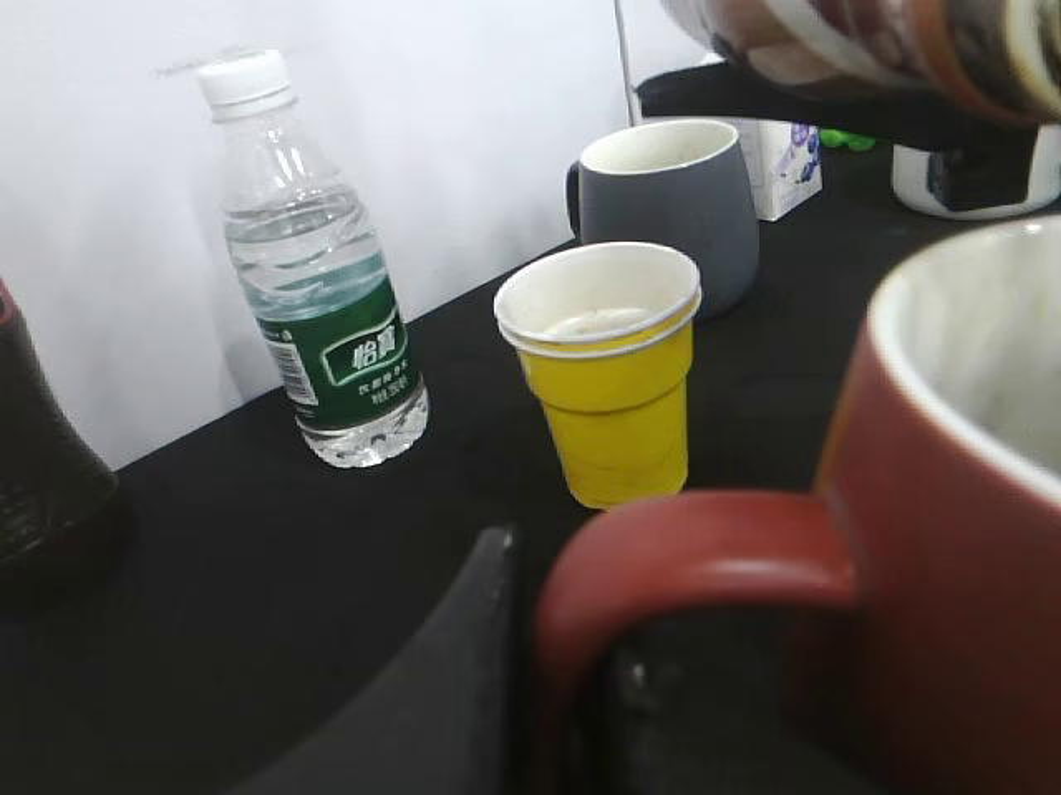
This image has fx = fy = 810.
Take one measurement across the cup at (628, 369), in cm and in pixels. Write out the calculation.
True size ≈ 5.7 cm
Opposite edges: (532, 391), (692, 356)
Apparent size = √((692 - 532)² + (391 - 356)²) = 164 px
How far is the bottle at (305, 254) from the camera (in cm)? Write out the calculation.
True size ≈ 17.3 cm
Opposite edges: (228, 60), (387, 457)
Apparent size = √((387 - 228)² + (457 - 60)²) = 428 px
Depth = focal length · true size / apparent size = 810 · 17.3 / 428 = 32.7 cm
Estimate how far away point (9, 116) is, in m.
0.347
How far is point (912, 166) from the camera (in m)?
0.475
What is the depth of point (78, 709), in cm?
27.8
